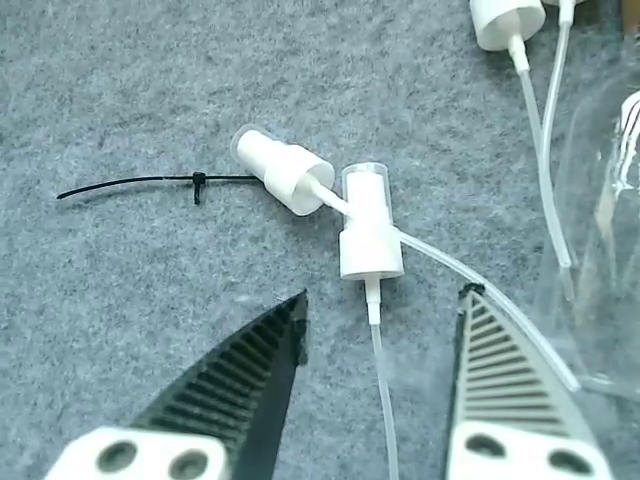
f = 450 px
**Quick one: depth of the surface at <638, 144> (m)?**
~0.156 m

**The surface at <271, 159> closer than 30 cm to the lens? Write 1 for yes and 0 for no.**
1

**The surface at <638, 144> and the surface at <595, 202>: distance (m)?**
~0.025 m

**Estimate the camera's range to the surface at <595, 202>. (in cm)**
~15.8 cm

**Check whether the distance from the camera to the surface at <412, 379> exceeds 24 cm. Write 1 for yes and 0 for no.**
0

